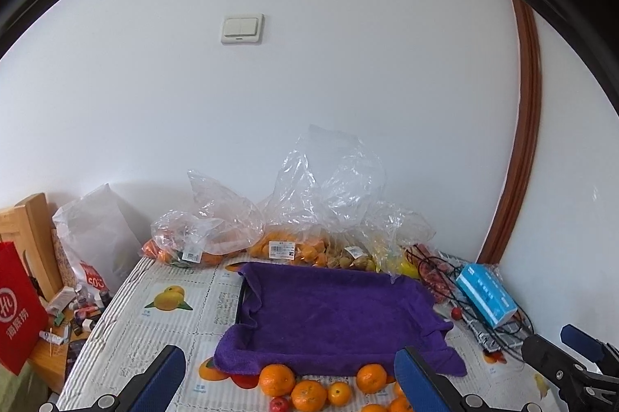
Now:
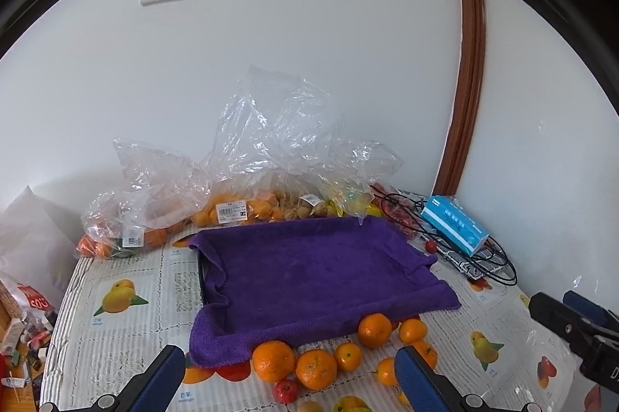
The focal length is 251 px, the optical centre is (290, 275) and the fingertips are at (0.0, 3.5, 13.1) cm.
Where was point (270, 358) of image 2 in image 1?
[272, 377]
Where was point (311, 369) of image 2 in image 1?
[303, 395]
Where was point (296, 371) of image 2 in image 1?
[292, 393]
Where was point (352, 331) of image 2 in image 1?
[352, 374]
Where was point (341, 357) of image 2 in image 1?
[332, 392]
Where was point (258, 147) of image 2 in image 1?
[306, 204]
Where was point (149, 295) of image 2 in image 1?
[195, 304]
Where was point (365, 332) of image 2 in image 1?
[362, 377]
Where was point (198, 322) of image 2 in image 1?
[227, 335]
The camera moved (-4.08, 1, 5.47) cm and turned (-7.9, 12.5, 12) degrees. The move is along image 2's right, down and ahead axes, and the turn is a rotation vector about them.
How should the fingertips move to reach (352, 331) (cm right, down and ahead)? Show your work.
In image 1: (352, 374)
Lens distortion: too large to triangulate
Estimated depth ≈ 28.8 cm
Right of the camera ≈ 7.3 cm
Down from the camera ≈ 6.7 cm
Offset = (right, down, depth) - fingertips = (7.3, 6.7, 28.8) - (0.0, 3.5, 13.1) = (7.3, 3.2, 15.7) cm
Would closing now pinch that exact spot? no
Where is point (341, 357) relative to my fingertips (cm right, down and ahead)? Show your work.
In image 1: (332, 392)
Lens distortion: too large to triangulate
Estimated depth ≈ 24.1 cm
Right of the camera ≈ 5.1 cm
Down from the camera ≈ 8.2 cm
Offset = (right, down, depth) - fingertips = (5.1, 8.2, 24.1) - (0.0, 3.5, 13.1) = (5.1, 4.7, 11.0) cm
Would closing now pinch that exact spot? no
